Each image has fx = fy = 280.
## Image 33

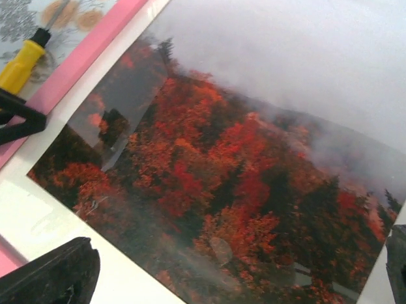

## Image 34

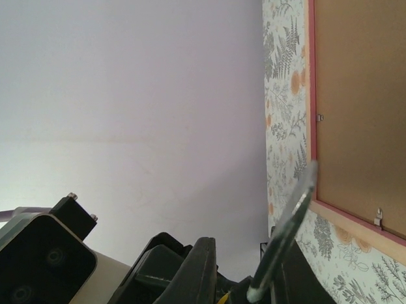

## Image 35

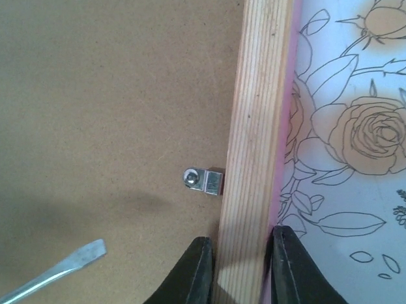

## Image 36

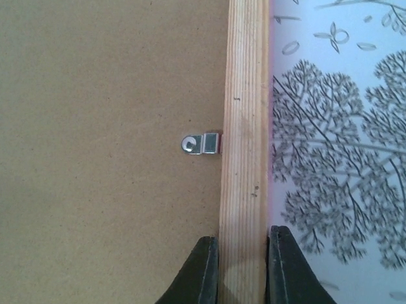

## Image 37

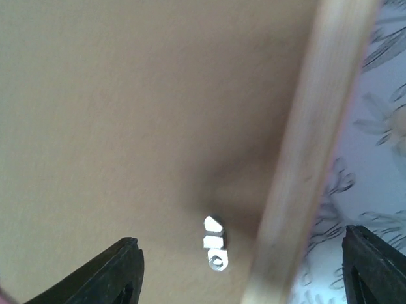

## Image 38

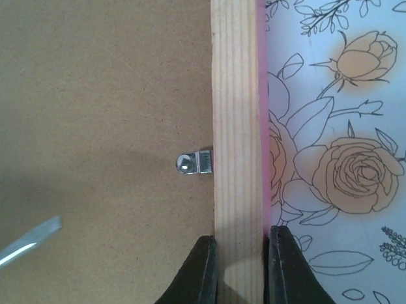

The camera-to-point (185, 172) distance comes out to 3.9 in.
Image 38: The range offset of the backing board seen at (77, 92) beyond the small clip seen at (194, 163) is 1.0 in.
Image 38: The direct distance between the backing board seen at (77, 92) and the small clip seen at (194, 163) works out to 2.5 in.
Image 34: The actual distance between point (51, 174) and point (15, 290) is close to 24.5 in.
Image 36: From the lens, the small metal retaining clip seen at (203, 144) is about 4.4 in away.
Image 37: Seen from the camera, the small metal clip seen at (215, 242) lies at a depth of 4.6 in.
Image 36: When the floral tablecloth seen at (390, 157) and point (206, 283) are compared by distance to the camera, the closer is point (206, 283).
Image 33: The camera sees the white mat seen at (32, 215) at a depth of 9.1 in.
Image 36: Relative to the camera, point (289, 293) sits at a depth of 2.4 in.
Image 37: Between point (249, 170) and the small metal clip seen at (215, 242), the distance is 1.4 in.
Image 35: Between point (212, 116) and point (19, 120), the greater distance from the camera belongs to point (19, 120).
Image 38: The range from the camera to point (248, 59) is 3.5 in.
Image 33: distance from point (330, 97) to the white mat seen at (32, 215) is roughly 9.9 in
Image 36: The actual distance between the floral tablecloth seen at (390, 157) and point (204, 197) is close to 2.8 in.
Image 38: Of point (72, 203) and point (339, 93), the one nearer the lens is point (339, 93).
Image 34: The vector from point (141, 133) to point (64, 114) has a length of 7.3 in.
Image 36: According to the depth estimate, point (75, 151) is 5.4 in from the camera.
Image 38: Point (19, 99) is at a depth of 5.4 in.
